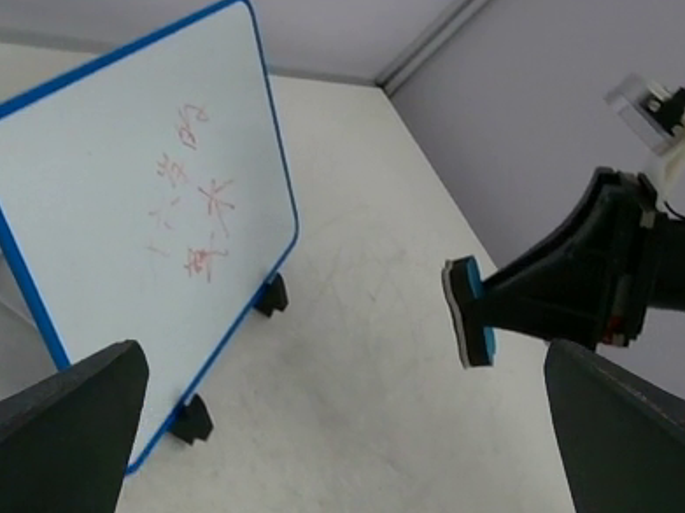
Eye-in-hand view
<question>how far away is the spot at <582, 233> from the camera in this shot
In inches, please. Roughly is fine.</question>
<answer>16 in</answer>
<question>How far is the spot at <463, 449> to the spot at <482, 41> (inches)? Roughly is fine.</question>
<answer>22 in</answer>
<question>Looking at this photo, what's the depth of the spot at <629, 212> (inches)? Roughly is fine.</question>
<answer>15 in</answer>
